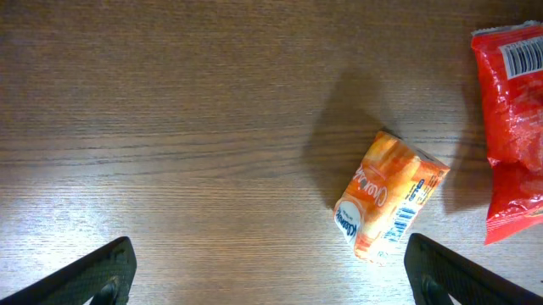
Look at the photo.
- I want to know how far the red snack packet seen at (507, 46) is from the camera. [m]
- That's 0.167 m.
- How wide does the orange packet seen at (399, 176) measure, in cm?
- Probably around 4.8 cm.
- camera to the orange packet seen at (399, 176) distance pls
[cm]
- The orange packet seen at (399, 176) sits about 15.8 cm away.
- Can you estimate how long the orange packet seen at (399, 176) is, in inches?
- I'd say 2.9 in.
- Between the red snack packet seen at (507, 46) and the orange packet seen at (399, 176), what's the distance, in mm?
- Around 107 mm.
